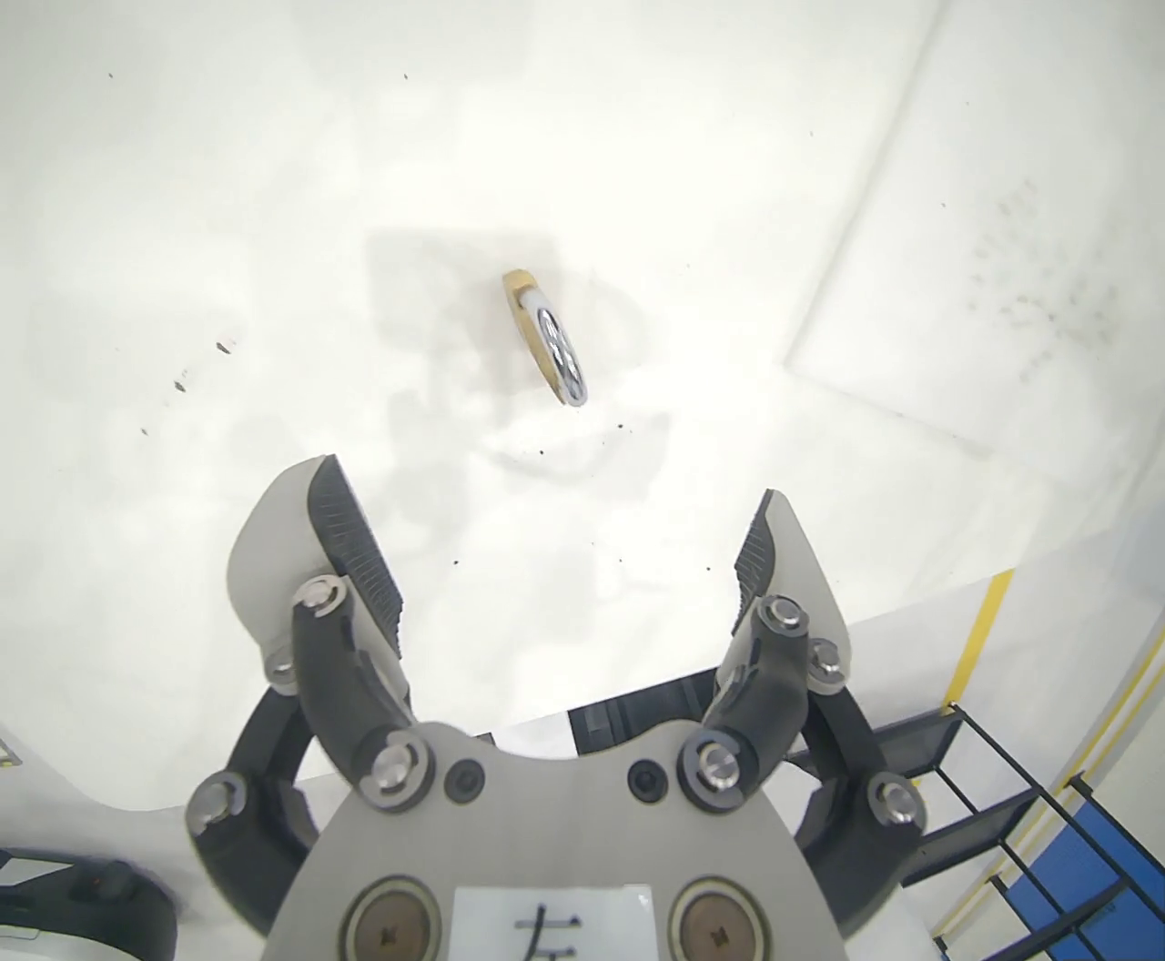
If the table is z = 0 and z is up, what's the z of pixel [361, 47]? 0.000 m
